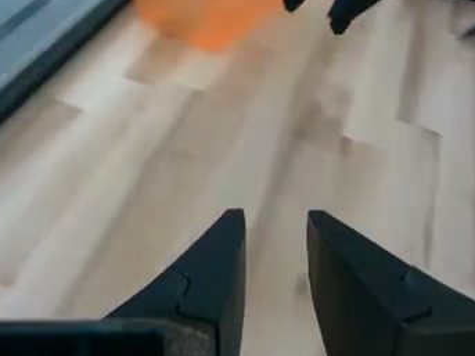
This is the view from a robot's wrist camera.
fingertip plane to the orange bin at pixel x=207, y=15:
35 centimetres
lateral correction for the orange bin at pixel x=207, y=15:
4 centimetres to the left
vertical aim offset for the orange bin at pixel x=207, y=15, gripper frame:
3 centimetres up
